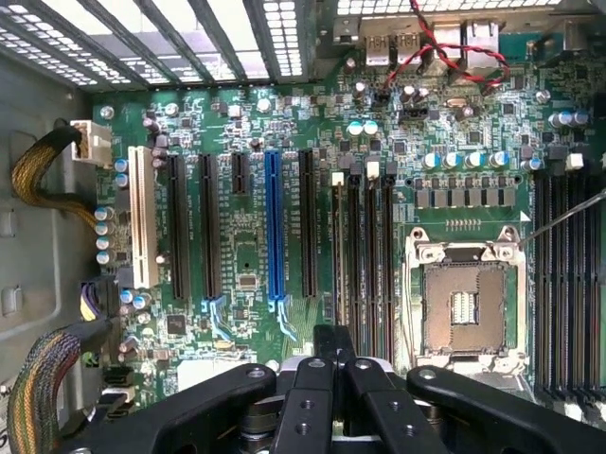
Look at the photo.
Would you say the point at (566,101) lies more than 100 millimeters from where the camera is?
Answer:
Yes
Estimate how far from the lens the point at (419,78) is. Use millimeters. Number only.
Answer:
227
Looking at this photo, is the point at (18,253) or the point at (135,174) farther from where the picture was taken?
Answer:
point at (135,174)
